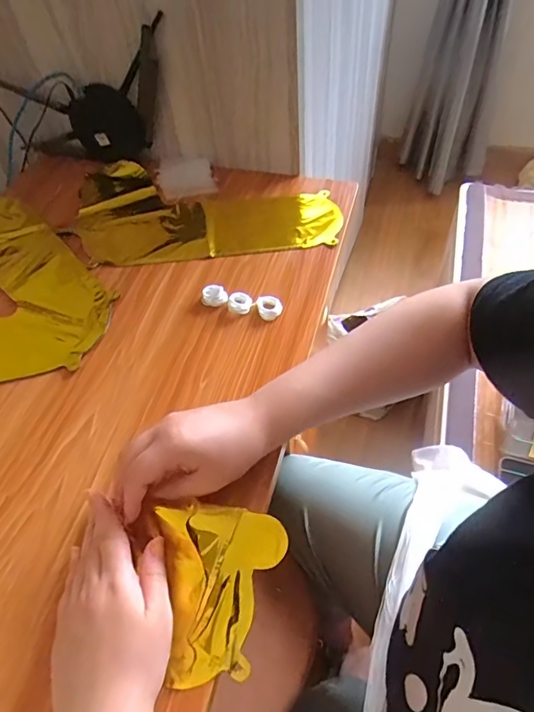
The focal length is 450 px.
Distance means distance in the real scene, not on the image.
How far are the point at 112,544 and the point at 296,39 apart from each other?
0.587 m

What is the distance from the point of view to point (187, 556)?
352 millimetres

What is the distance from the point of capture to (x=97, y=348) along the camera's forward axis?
0.511 meters

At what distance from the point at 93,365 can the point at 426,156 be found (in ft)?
5.924

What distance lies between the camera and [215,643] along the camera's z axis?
33.1cm

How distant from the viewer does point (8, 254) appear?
0.616m

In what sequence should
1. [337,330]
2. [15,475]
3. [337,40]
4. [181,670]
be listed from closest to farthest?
1. [181,670]
2. [15,475]
3. [337,40]
4. [337,330]

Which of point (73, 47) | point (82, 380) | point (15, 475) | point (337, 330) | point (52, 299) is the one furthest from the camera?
point (337, 330)

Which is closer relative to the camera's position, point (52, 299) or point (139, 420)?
point (139, 420)

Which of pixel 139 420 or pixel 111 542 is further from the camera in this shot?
pixel 139 420

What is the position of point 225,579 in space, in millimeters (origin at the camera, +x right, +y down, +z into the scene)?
(-31, 171, 341)

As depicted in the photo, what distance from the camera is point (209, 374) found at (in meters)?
0.483

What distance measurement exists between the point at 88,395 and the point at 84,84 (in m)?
0.491

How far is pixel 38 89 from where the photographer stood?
67.5 cm

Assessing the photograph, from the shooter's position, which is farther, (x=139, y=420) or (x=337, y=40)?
(x=337, y=40)

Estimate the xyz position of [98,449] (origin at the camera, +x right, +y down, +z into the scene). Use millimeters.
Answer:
(-164, 92, 437)

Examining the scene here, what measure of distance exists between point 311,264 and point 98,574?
0.407 m

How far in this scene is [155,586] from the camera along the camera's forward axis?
333 millimetres

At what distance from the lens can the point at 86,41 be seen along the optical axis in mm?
619

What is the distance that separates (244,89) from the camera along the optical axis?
607 mm

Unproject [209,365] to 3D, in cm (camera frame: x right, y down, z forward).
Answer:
(-6.3, 1.1, 48.7)

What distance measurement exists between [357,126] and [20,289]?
965mm

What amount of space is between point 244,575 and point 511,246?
42.26 inches
